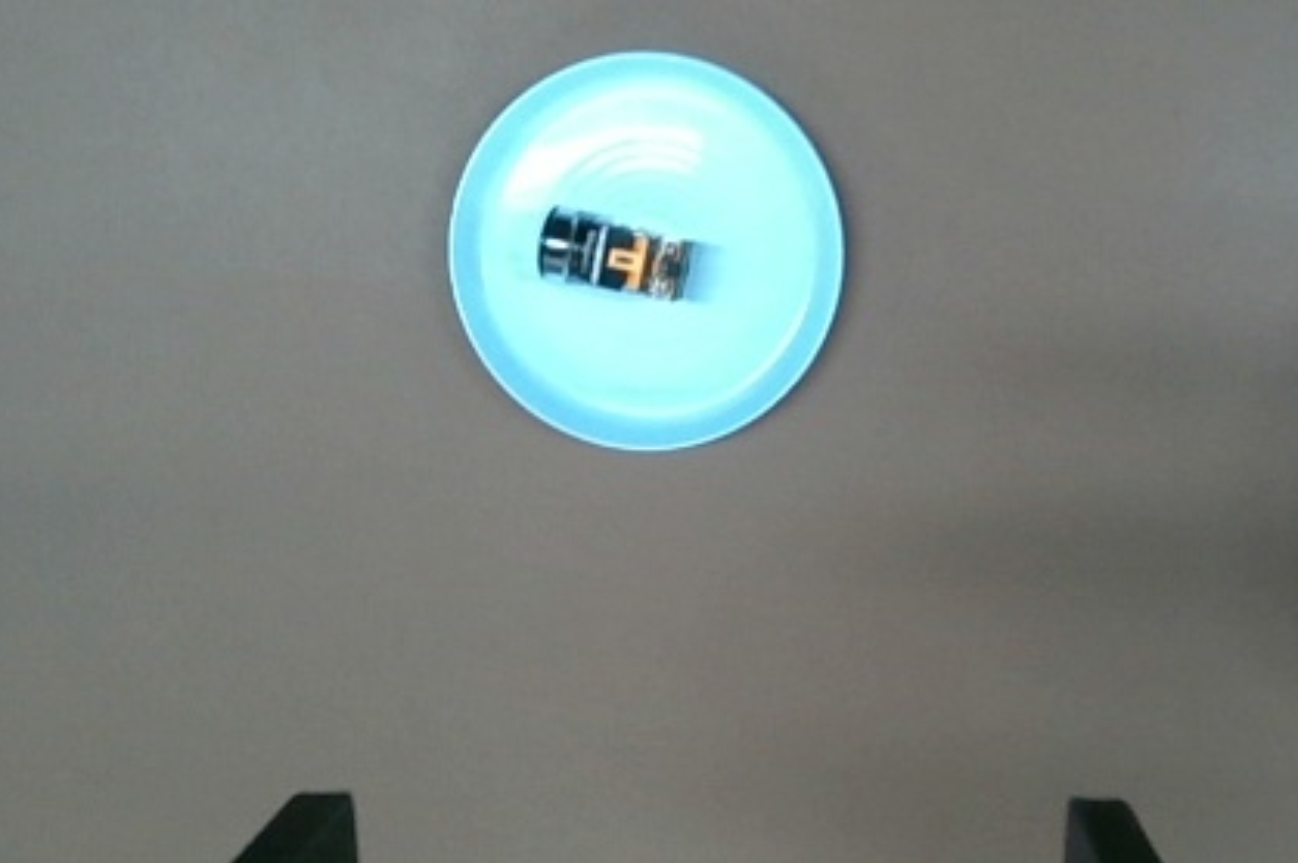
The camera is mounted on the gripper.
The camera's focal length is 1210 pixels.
The plate has a depth from the camera of 22.9 inches.
The width of the plate is 7.4 inches.
The actual distance between the switch at (616, 256) and the plate at (753, 346) is close to 3.1 inches.
